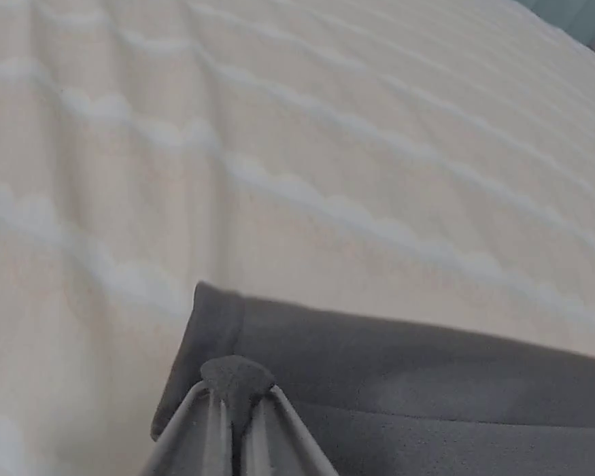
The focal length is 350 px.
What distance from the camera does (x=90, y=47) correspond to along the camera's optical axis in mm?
175

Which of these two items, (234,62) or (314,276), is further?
(234,62)

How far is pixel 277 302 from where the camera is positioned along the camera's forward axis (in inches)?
5.38

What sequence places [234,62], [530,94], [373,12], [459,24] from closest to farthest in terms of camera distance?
[234,62] < [373,12] < [530,94] < [459,24]

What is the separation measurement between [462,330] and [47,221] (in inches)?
7.31

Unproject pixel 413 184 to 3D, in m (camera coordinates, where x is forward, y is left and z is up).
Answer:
(0.206, -0.069, 0.030)

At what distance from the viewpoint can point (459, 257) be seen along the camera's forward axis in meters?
0.188

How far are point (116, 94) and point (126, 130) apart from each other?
2.9 cm

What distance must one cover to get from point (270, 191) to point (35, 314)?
0.113m

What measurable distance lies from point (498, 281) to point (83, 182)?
0.218m

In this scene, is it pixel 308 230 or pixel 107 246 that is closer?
pixel 107 246

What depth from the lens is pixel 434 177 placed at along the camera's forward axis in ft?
0.711

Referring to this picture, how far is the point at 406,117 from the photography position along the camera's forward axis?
9.61 inches

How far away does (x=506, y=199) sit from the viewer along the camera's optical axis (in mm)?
235

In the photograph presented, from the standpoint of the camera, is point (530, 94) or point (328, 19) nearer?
point (328, 19)

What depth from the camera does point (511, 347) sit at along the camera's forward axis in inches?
6.30

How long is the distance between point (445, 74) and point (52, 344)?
0.373m

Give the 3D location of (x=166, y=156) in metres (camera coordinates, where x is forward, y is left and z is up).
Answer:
(0.155, 0.061, 0.038)

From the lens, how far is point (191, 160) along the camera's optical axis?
0.158m

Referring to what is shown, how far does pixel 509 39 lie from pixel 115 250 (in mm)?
700

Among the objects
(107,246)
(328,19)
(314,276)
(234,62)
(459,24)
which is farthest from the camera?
(459,24)

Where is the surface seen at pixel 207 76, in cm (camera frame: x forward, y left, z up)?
(19.3, 5.2, 9.7)

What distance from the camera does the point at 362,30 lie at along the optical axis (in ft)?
1.016
